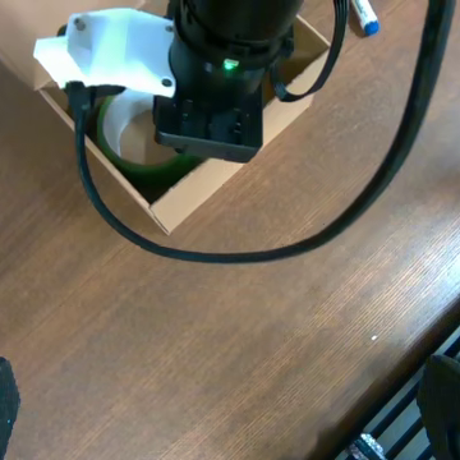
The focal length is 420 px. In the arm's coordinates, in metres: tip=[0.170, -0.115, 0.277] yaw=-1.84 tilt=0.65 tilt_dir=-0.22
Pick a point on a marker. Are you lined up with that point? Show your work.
Marker: at (368, 19)
Where the gripper would land if lowered vertically: (233, 330)
Offset right in the image ≈ 0.136 m
Offset up in the image ≈ 0.308 m
Image right, in the arm's axes = (cos(yaw), sin(yaw)) = (cos(-1.84), sin(-1.84)) = (-0.266, -0.964)
Image up, in the arm's axes = (-sin(yaw), cos(yaw)) = (0.964, -0.266)
Move = offset right × image right + offset up × image up = 0.136 × (-0.266, -0.964) + 0.308 × (0.964, -0.266) = (0.261, -0.213) m
Target = tip + move = (0.170, -0.115) + (0.261, -0.213) = (0.431, -0.328) m
Length of the move = √(0.261² + (-0.213)²) = 0.337 m
Lined up (within 0.02 m)? 0.337 ≥ 0.02, so no
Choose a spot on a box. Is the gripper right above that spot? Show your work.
Box: at (10, 23)
Where the gripper would land if lowered vertically: (233, 330)
Offset right in the image ≈ -0.177 m
Offset up in the image ≈ 0.240 m
Image right, in the arm's axes = (cos(yaw), sin(yaw)) = (cos(-1.84), sin(-1.84)) = (-0.266, -0.964)
Image up, in the arm's axes = (-sin(yaw), cos(yaw)) = (0.964, -0.266)
Move = offset right × image right + offset up × image up = -0.177 × (-0.266, -0.964) + 0.240 × (0.964, -0.266) = (0.278, 0.107) m
Target = tip + move = (0.170, -0.115) + (0.278, 0.107) = (0.448, -0.008) m
Length of the move = √(0.278² + 0.107²) = 0.298 m
Lined up (within 0.02 m)? 0.298 ≥ 0.02, so no
